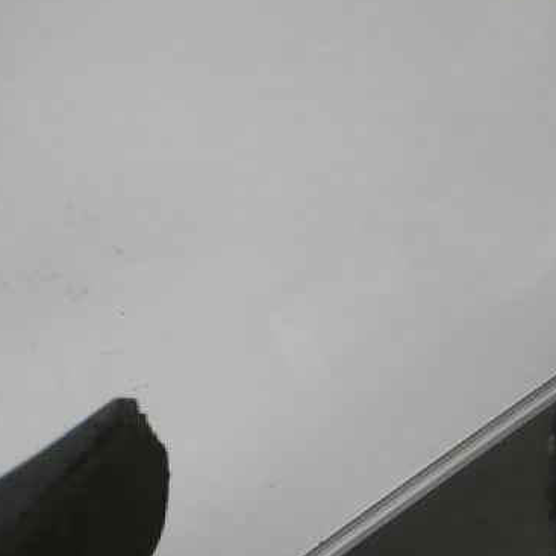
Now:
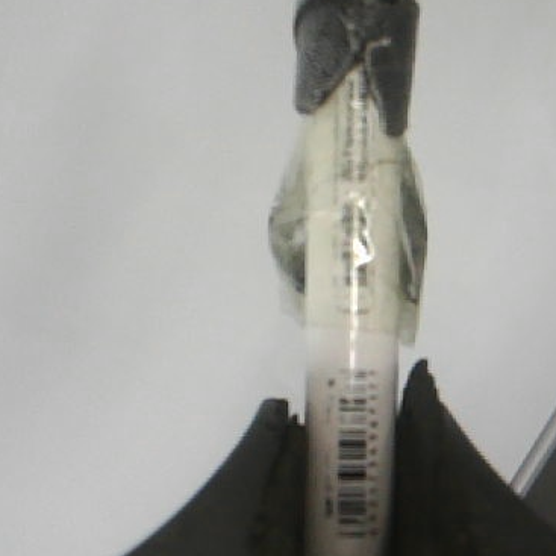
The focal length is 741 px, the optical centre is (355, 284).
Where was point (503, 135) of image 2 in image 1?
out of view
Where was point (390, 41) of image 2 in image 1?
moved
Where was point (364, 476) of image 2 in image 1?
out of view
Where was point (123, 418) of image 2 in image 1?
[263, 93]
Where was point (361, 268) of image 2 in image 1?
out of view
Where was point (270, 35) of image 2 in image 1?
out of view
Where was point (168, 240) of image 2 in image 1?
out of view
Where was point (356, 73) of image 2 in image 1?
out of view
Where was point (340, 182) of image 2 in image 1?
out of view
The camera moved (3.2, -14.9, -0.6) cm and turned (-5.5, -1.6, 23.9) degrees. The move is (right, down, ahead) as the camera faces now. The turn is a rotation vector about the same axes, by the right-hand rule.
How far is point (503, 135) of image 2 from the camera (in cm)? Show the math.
Match in image 1: out of view, so can't triangulate
Depth ≈ 38.0 cm
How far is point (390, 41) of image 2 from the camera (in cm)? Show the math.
Match in image 1: it moved, so can't triangulate
Depth ≈ 11.2 cm
